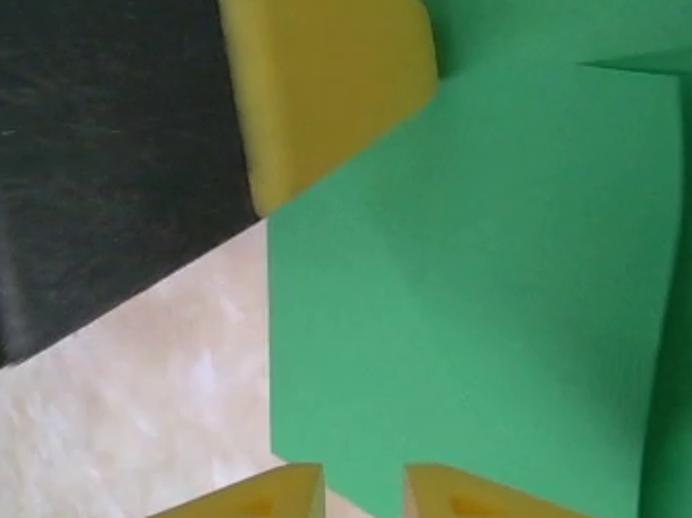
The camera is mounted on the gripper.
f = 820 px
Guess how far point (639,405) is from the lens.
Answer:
Approximately 11.2 centimeters.
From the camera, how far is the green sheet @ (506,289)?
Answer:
The camera is 12.4 centimeters from the green sheet @ (506,289).
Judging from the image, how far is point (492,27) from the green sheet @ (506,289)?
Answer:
About 3.9 centimeters.
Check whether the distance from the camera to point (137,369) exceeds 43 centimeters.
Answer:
Nope
